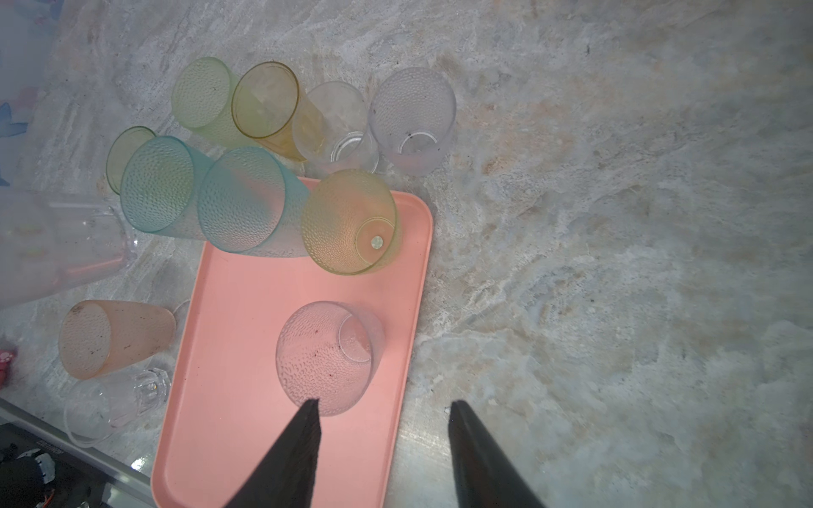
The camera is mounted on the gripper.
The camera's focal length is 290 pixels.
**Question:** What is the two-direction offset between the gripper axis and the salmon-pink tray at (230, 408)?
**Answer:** left 17.7 centimetres; down 21.1 centimetres

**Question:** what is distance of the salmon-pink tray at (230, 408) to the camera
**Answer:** 33.1 centimetres

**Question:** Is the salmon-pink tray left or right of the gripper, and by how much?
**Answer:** left 17.7 centimetres

